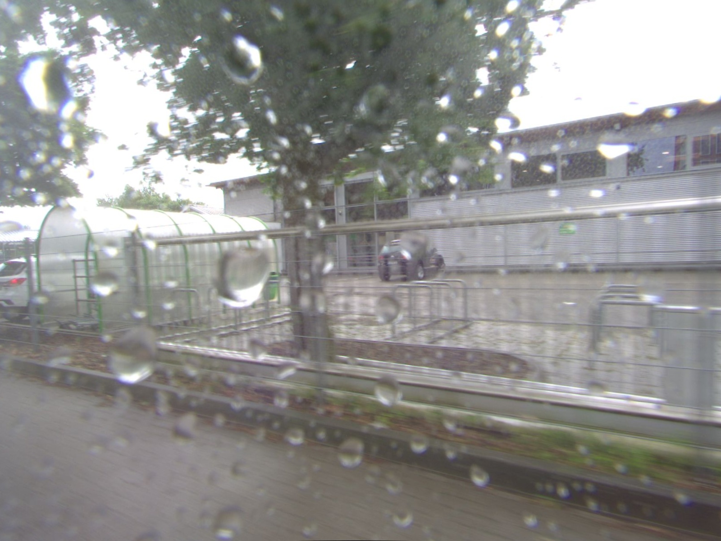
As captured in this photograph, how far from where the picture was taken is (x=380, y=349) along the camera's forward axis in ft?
20.2

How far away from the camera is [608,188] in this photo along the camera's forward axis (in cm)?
2056

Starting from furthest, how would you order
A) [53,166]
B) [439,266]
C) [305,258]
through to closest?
[53,166], [305,258], [439,266]

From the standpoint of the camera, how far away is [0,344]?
664 centimetres

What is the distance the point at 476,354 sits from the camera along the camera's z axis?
219 inches

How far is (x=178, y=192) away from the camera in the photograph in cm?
549

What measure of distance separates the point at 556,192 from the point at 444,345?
17591mm

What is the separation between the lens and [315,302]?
3.55 meters

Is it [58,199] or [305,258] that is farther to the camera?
[58,199]

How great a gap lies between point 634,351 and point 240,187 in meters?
29.9

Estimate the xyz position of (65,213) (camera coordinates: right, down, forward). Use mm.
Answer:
(-6157, -1148, 9154)

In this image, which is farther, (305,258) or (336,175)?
(336,175)

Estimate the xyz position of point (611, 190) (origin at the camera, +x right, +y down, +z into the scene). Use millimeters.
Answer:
(11464, -3525, 20462)

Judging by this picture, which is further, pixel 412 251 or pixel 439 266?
pixel 412 251

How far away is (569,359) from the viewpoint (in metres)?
5.82

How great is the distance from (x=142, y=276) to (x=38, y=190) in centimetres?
650

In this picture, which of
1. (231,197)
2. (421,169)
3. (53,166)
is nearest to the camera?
(421,169)

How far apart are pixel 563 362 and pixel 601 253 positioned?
3454 millimetres

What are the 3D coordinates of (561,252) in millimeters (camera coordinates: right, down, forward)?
(1264, -107, 2813)

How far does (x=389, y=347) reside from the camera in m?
6.03

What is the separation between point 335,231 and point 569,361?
373 centimetres

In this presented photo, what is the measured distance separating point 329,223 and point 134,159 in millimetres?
2112

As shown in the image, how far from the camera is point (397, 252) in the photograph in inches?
124
